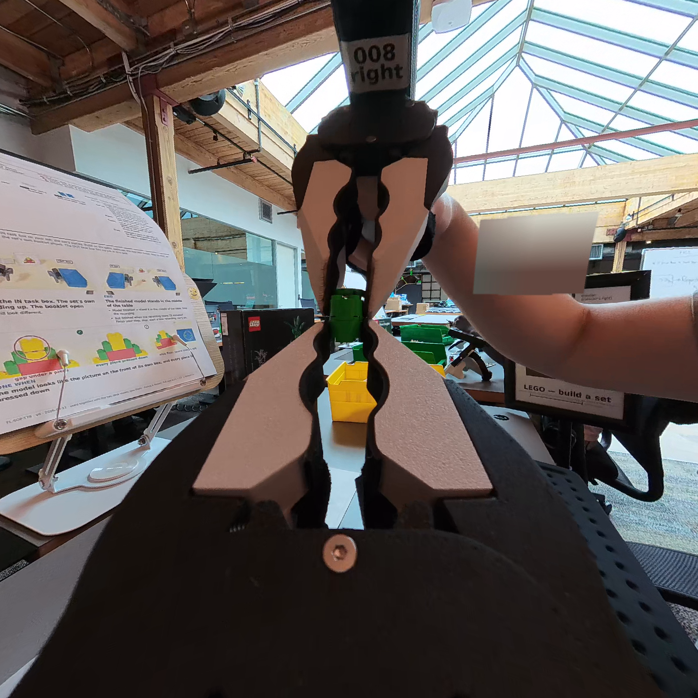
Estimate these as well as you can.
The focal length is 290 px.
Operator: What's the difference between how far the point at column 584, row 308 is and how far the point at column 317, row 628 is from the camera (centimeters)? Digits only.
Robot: 27.3
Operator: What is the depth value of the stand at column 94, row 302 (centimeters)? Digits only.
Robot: 40.6
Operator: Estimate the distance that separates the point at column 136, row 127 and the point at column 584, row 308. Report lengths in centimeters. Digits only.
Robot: 530.5
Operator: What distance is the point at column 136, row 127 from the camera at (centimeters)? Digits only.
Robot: 373.2
